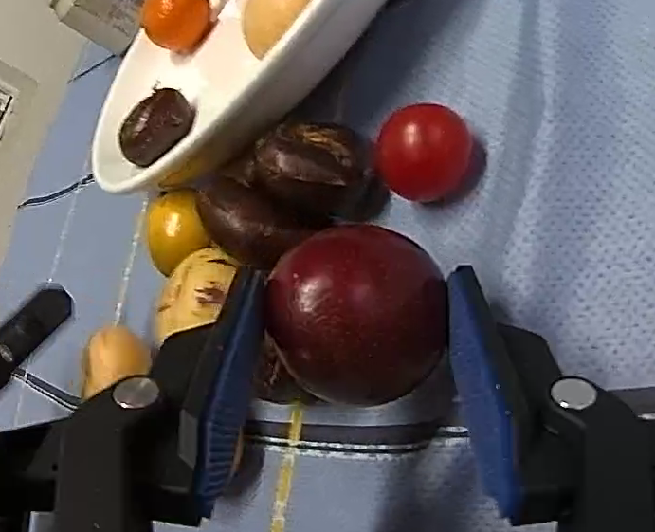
**Question:** I'd like the distance from the camera to the point at (568,72).
**Answer:** Somewhere near 14.2 cm.

**Question:** Give the 3D distance separating the white dish at (361,9) and the dark red plum at (355,322).
**Answer:** 11.0 cm

**Question:** Checking: how far is the point at (568,72) from the point at (425,134)?
**Answer:** They're about 4.3 cm apart.

**Question:** camera to the white dish at (361,9) longer than camera to the point at (385,257)?
**Answer:** Yes.

